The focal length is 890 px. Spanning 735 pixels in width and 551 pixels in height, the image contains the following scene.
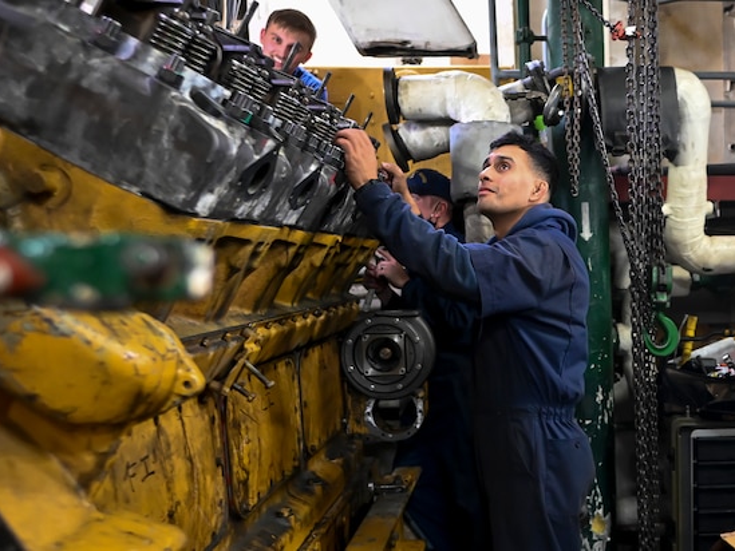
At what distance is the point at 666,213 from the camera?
3.33 meters

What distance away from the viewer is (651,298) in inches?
121

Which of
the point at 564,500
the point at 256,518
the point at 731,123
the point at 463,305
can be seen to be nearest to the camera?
the point at 256,518

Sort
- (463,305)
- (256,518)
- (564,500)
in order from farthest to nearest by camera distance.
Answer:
(463,305) > (564,500) > (256,518)

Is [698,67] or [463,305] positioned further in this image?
[698,67]

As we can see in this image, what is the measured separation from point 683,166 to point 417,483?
150cm

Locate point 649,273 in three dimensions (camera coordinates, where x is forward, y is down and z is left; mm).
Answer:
(3067, -7, -978)

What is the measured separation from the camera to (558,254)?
237 cm

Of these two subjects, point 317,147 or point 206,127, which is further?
point 317,147

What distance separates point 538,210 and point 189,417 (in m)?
1.29

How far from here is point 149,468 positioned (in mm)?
1387

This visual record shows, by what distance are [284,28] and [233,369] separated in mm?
1963

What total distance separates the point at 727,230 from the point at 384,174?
6.44ft

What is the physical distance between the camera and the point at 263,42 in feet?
11.3

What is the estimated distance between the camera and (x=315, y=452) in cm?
244

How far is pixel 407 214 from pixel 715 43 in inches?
189

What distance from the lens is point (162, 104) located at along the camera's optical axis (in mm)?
1206

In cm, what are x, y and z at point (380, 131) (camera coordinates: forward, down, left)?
(390, -63, -6)

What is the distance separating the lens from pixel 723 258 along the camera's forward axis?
344 cm

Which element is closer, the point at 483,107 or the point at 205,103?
the point at 205,103

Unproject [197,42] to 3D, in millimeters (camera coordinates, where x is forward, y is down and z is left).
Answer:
(1407, -367, 267)

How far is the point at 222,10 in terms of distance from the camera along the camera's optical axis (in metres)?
2.90

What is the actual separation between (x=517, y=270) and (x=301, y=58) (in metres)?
1.43
